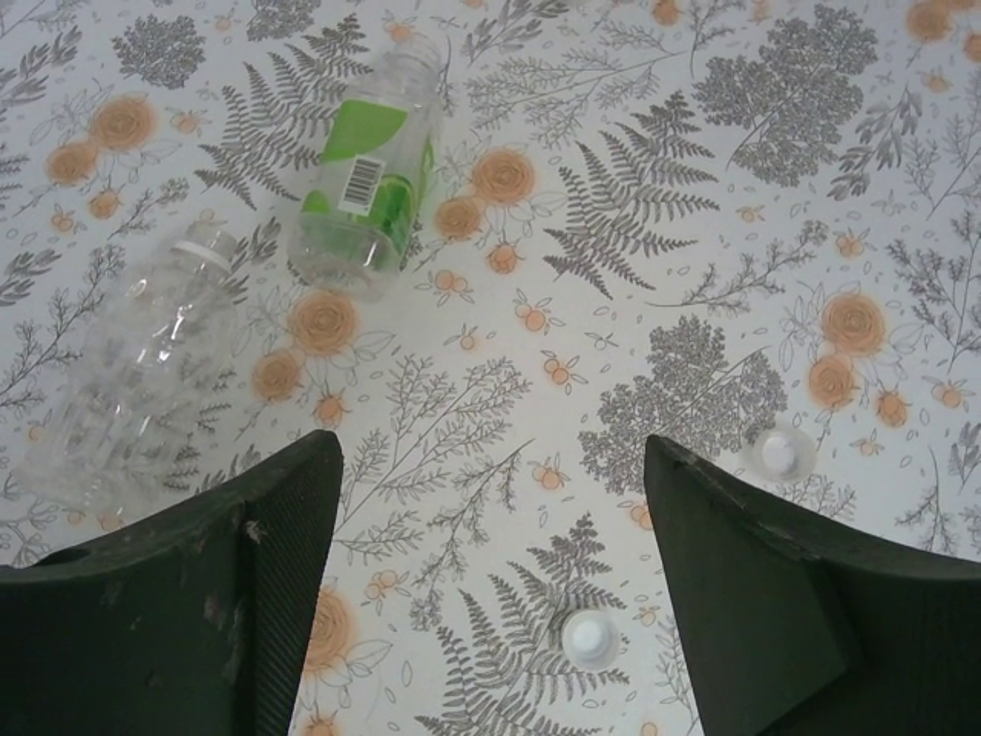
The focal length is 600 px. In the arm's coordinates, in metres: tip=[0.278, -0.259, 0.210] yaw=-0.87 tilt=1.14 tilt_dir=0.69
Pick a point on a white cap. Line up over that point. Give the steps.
White cap: pixel (590, 637)
Going straight down, the gripper lands at: (485, 496)
Error right in the picture ≈ 0.058 m
Error up in the picture ≈ -0.075 m
Picture right, in the arm's axes = (cos(yaw), sin(yaw)) = (cos(-0.87), sin(-0.87)) = (0.645, -0.764)
Picture up, in the arm's axes = (-sin(yaw), cos(yaw)) = (0.764, 0.645)
Move = error right * picture right + error up * picture up = 0.058 * (0.645, -0.764) + (-0.075) * (0.764, 0.645) = (-0.020, -0.093) m
New position = tip + move = (0.278, -0.259) + (-0.020, -0.093) = (0.258, -0.352) m
Distance to move = sqrt((-0.020)^2 + (-0.093)^2) = 0.095 m
Lined up to begin with (within 0.02 m)? 0.095 >= 0.02, so no
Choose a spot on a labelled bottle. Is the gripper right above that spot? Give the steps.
Labelled bottle: pixel (348, 244)
Going straight down, the gripper lands at: (485, 496)
Error right in the picture ≈ -0.074 m
Error up in the picture ≈ 0.129 m
Picture right, in the arm's axes = (cos(yaw), sin(yaw)) = (cos(-0.87), sin(-0.87)) = (0.645, -0.764)
Picture up, in the arm's axes = (-sin(yaw), cos(yaw)) = (0.764, 0.645)
Move = error right * picture right + error up * picture up = -0.074 * (0.645, -0.764) + 0.129 * (0.764, 0.645) = (0.051, 0.140) m
New position = tip + move = (0.278, -0.259) + (0.051, 0.140) = (0.329, -0.119) m
Distance to move = sqrt(0.051^2 + 0.140^2) = 0.149 m
Lined up (within 0.02 m)? 0.149 >= 0.02, so no
